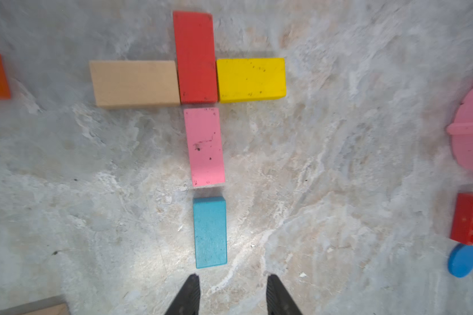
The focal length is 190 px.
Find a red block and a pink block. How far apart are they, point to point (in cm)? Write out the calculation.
Red block: at (193, 25), depth ≈ 14.5 cm
Pink block: at (202, 128), depth ≈ 15.8 cm
Offset in the image plane ≈ 7.1 cm
Depth offset = 15.8 - 14.5 = 1.3 cm
Distance = √(offset in the image plane² + depth offset²) = √(7.1² + 1.3²) = 7.2 cm
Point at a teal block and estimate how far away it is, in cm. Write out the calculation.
Location: (208, 207)
Opposite edges: (209, 197), (212, 266)
Size in the image = √((212 - 209)² + (266 - 197)²) = 69 px
Actual size ≈ 6.1 cm
Distance from the camera = focal length · actual size / size in the image = 190 · 6.1 / 69 = 16.8 cm
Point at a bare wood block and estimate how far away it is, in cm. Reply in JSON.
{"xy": [130, 83], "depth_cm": 14.1}
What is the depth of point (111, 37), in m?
0.146
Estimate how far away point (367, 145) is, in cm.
21.9
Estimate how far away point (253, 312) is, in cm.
21.4
